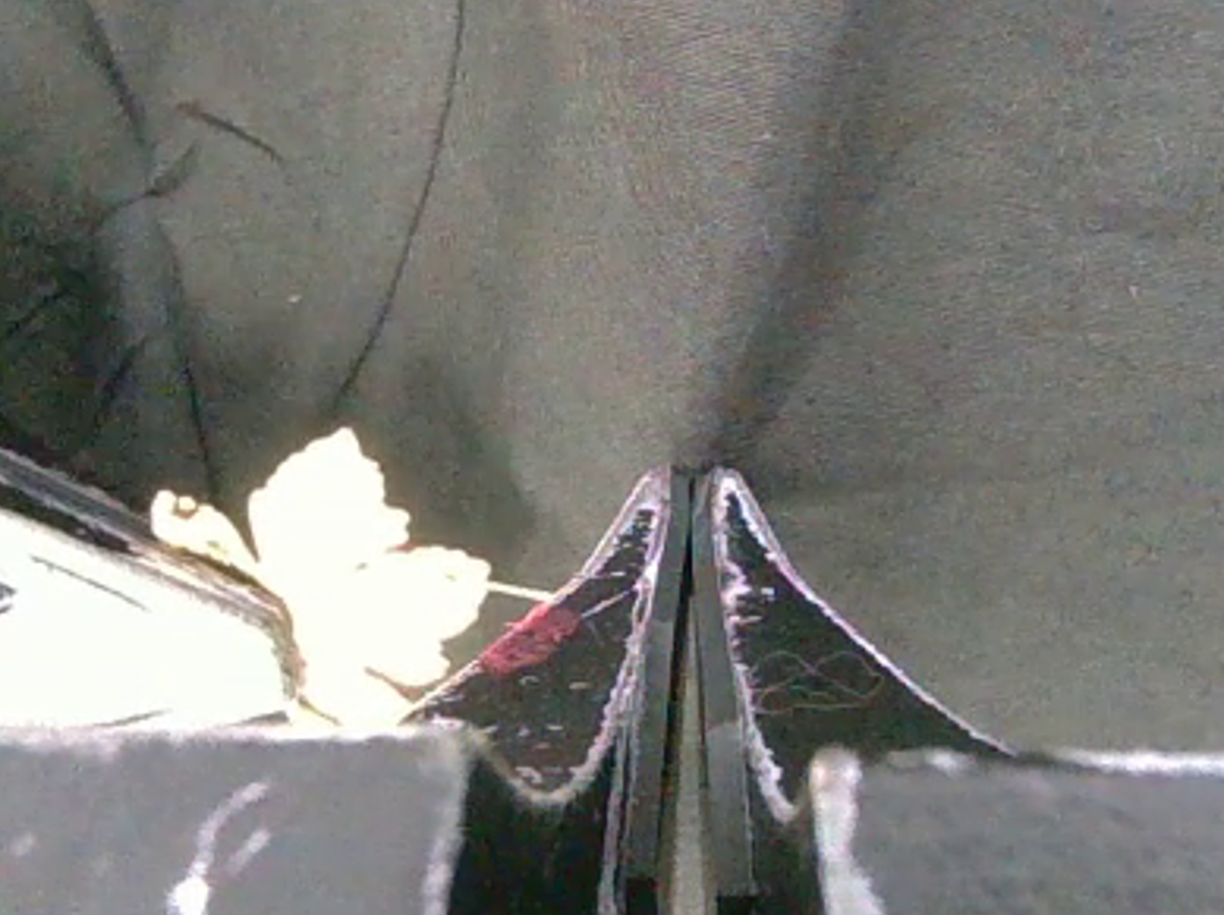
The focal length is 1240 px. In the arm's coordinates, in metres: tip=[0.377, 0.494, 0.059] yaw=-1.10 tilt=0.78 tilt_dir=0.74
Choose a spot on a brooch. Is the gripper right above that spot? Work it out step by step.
Brooch: pixel (353, 558)
Spot straight below the gripper: (743, 441)
Error right in the picture ≈ -0.048 m
Error up in the picture ≈ -0.013 m
Picture right, in the arm's axes = (cos(yaw), sin(yaw)) = (cos(-1.10), sin(-1.10)) = (0.454, -0.891)
Picture up, in the arm's axes = (-sin(yaw), cos(yaw)) = (0.891, 0.454)
Move = error right × picture right + error up × picture up = -0.048 × (0.454, -0.891) + (-0.013) × (0.891, 0.454) = (-0.033, 0.037) m
New position = tip + move = (0.377, 0.494) + (-0.033, 0.037) = (0.344, 0.531) m
Length of the move = √((-0.033)² + 0.037²) = 0.050 m
Lined up (within 0.02 m)? 0.050 ≥ 0.02, so no
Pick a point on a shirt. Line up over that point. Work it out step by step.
Shirt: pixel (976, 29)
Spot straight below the gripper: (743, 441)
Error right in the picture ≈ 0.031 m
Error up in the picture ≈ 0.056 m
Picture right, in the arm's axes = (cos(yaw), sin(yaw)) = (cos(-1.10), sin(-1.10)) = (0.454, -0.891)
Picture up, in the arm's axes = (-sin(yaw), cos(yaw)) = (0.891, 0.454)
Move = error right × picture right + error up × picture up = 0.031 × (0.454, -0.891) + 0.056 × (0.891, 0.454) = (0.064, -0.002) m
New position = tip + move = (0.377, 0.494) + (0.064, -0.002) = (0.441, 0.492) m
Length of the move = √(0.064² + (-0.002)²) = 0.064 m
Lined up already (within 0.02 m)? 0.064 ≥ 0.02, so no
